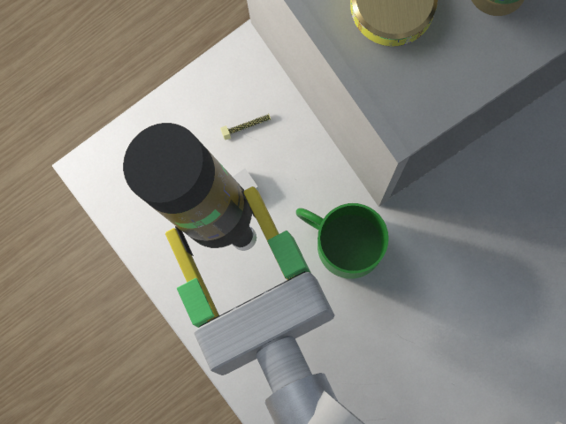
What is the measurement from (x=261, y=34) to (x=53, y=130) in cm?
85.2

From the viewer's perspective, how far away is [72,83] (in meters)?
2.210

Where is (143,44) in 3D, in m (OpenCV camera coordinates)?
(-0.273, -0.329, 2.217)

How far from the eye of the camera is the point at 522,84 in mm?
1453

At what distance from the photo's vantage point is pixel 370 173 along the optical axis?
134.0 centimetres

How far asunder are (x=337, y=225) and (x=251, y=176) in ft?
0.421

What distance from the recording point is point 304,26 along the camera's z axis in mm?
1143

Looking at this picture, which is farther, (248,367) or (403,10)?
(248,367)

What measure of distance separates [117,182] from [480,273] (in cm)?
48.2

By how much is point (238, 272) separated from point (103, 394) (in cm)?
78.9

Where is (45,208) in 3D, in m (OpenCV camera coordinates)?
(-0.458, -0.006, 2.180)

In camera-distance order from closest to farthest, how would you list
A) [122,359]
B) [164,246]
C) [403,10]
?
[403,10]
[164,246]
[122,359]

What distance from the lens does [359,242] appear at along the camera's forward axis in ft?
4.735

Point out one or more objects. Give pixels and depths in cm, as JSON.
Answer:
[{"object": "mug", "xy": [348, 238], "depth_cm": 144.4}, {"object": "bolt", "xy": [242, 126], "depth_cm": 146.0}]

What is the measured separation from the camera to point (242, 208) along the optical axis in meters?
1.154

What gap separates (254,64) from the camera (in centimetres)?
148.0

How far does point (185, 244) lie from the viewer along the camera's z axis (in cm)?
115.5

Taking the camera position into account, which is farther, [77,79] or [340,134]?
[77,79]
